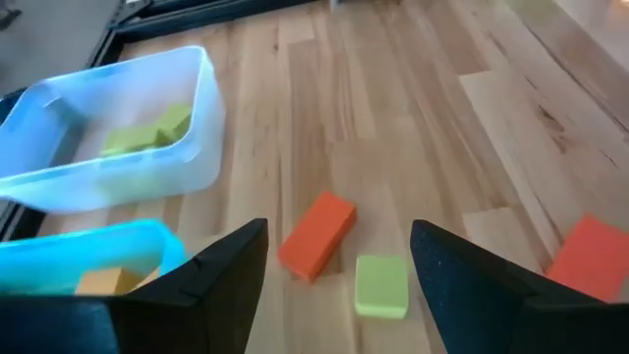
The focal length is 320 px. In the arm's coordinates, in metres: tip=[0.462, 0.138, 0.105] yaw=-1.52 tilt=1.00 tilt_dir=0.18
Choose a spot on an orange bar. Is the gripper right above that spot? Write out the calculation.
Orange bar: at (326, 222)
Where the gripper would land: (368, 305)
Gap right in the picture ≈ -0.024 m
Gap up in the picture ≈ 0.062 m
Picture right, in the arm's axes = (cos(yaw), sin(yaw)) = (cos(-1.52), sin(-1.52)) = (0.051, -0.999)
Picture up, in the arm's axes = (-sin(yaw), cos(yaw)) = (0.999, 0.051)
Move = gap right * picture right + gap up * picture up = -0.024 * (0.051, -0.999) + 0.062 * (0.999, 0.051) = (0.061, 0.027) m
Goal = tip + move = (0.462, 0.138) + (0.061, 0.027) = (0.523, 0.165) m
Length of the move = sqrt(0.061^2 + 0.027^2) = 0.067 m
Lined up (within 0.02 m)? 0.067 >= 0.02, so no
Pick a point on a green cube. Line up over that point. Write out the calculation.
Green cube: at (380, 296)
Where the gripper would land: (368, 305)
Gap right in the picture ≈ 0.008 m
Gap up in the picture ≈ 0.005 m
Picture right, in the arm's axes = (cos(yaw), sin(yaw)) = (cos(-1.52), sin(-1.52)) = (0.051, -0.999)
Picture up, in the arm's axes = (-sin(yaw), cos(yaw)) = (0.999, 0.051)
Move = gap right * picture right + gap up * picture up = 0.008 * (0.051, -0.999) + 0.005 * (0.999, 0.051) = (0.005, -0.008) m
Goal = tip + move = (0.462, 0.138) + (0.005, -0.008) = (0.467, 0.130) m
Length of the move = sqrt(0.005^2 + (-0.008)^2) = 0.009 m
Already lined up (within 0.02 m)? 0.009 < 0.02, so yes
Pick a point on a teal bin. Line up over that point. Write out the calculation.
Teal bin: at (44, 262)
Where the gripper would land: (368, 305)
Gap right in the picture ≈ -0.220 m
Gap up in the picture ≈ 0.036 m
Picture right, in the arm's axes = (cos(yaw), sin(yaw)) = (cos(-1.52), sin(-1.52)) = (0.051, -0.999)
Picture up, in the arm's axes = (-sin(yaw), cos(yaw)) = (0.999, 0.051)
Move = gap right * picture right + gap up * picture up = -0.220 * (0.051, -0.999) + 0.036 * (0.999, 0.051) = (0.025, 0.222) m
Goal = tip + move = (0.462, 0.138) + (0.025, 0.222) = (0.487, 0.360) m
Length of the move = sqrt(0.025^2 + 0.222^2) = 0.223 m
Already lined up (within 0.02 m)? 0.223 >= 0.02, so no
